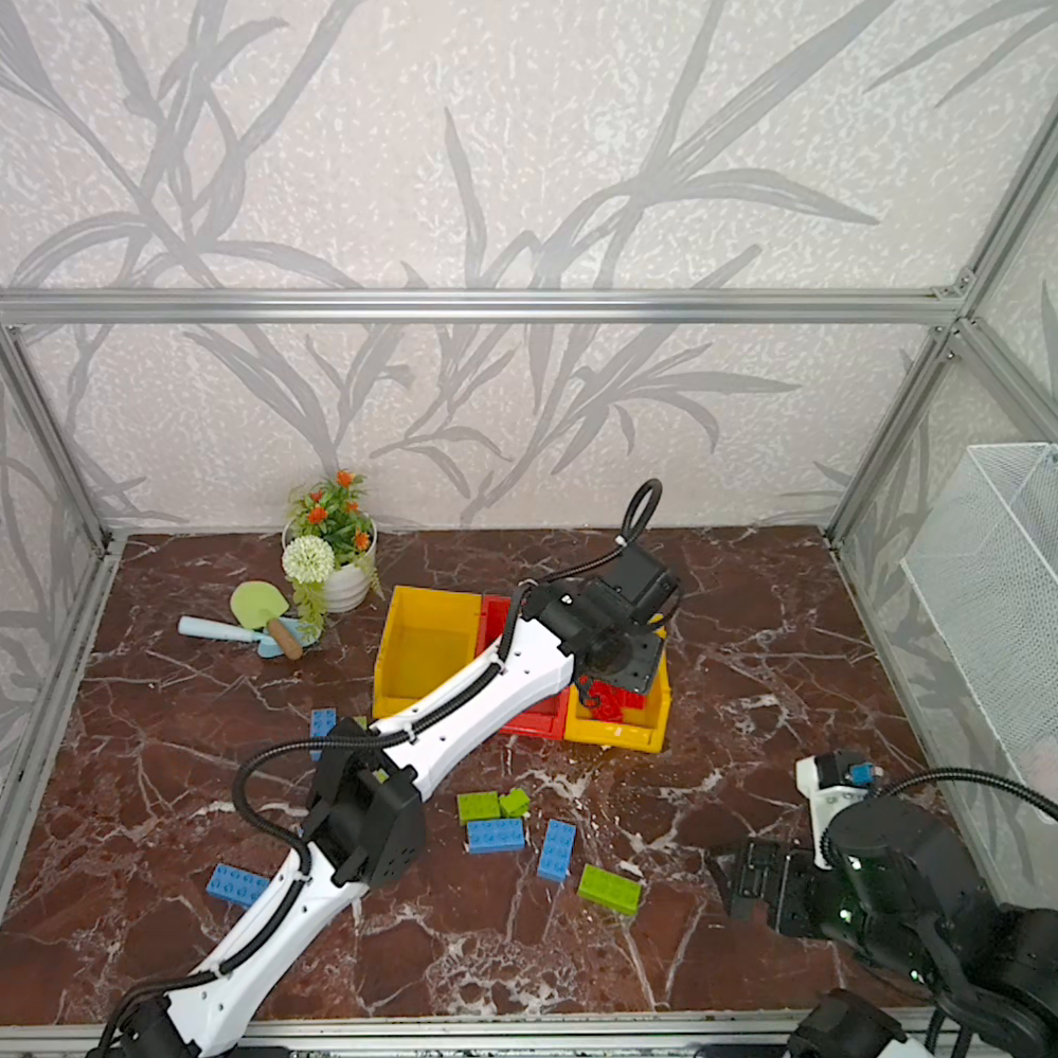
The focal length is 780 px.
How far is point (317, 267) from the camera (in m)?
0.94
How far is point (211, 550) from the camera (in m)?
1.22
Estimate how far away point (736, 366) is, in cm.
105.6
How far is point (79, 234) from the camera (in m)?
0.91
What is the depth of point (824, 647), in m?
1.10
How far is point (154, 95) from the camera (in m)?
0.81
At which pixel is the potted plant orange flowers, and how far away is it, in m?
(329, 550), 1.010 m
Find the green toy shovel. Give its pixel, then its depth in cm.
(256, 606), 113.9 cm
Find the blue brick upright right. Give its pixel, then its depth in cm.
(557, 845), 89.7 cm
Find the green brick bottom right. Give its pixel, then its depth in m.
(614, 893), 0.859 m
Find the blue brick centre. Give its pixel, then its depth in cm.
(488, 836), 90.5 cm
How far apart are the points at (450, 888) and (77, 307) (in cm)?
82.1
